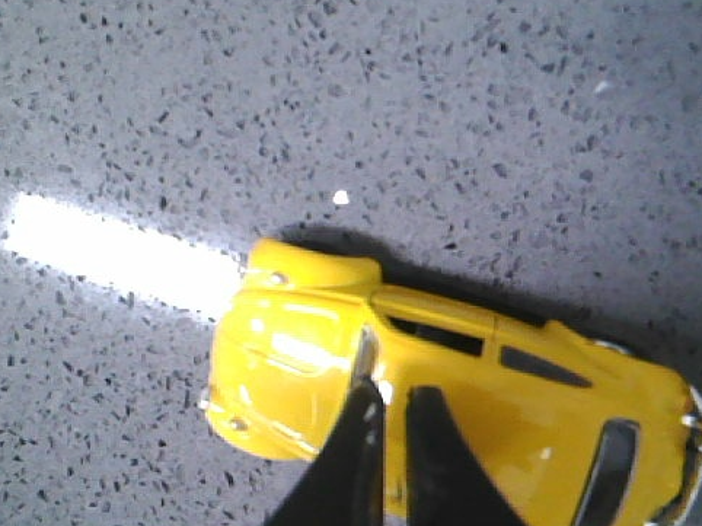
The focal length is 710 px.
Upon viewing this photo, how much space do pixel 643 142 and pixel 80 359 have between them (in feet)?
0.483

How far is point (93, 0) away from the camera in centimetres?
17.7

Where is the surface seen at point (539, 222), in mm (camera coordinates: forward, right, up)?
(163, 44, 9)

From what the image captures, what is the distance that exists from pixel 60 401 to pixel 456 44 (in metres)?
0.134

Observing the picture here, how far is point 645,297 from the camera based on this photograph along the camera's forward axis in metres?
0.160

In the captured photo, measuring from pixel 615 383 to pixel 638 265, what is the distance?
0.035m

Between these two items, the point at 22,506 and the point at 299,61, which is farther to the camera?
the point at 22,506

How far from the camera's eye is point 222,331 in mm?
155

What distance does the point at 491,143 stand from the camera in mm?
163

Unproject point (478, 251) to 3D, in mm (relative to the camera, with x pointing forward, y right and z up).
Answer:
(166, 30, 3)

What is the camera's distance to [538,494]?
132 mm

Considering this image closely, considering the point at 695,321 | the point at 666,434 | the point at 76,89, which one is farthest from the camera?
the point at 76,89

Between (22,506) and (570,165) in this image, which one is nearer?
(570,165)

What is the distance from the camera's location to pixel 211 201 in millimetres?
177

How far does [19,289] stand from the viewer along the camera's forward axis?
0.189 m

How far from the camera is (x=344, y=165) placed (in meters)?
0.170

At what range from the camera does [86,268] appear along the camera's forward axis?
18.5 centimetres

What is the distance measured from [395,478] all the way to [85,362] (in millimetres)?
95

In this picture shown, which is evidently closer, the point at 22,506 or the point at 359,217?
the point at 359,217

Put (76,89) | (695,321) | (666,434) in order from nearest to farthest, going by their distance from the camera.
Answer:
(666,434) < (695,321) < (76,89)

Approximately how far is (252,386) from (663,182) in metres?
0.101

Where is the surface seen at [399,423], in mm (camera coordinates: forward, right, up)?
(131, 9, -29)

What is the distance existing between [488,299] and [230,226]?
0.065 m
